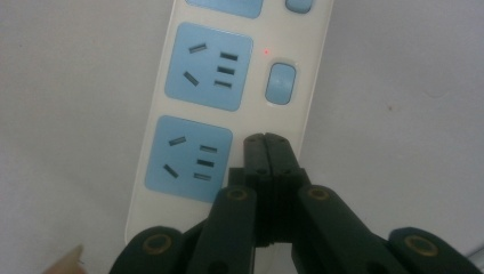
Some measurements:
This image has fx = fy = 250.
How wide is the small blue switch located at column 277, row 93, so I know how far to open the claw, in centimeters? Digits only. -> 1.1
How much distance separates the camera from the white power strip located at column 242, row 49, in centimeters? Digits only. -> 11.0
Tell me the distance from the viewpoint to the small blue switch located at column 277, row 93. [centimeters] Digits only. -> 11.1
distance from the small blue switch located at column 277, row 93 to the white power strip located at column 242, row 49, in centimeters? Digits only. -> 2.5
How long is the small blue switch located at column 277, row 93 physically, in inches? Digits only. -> 0.7
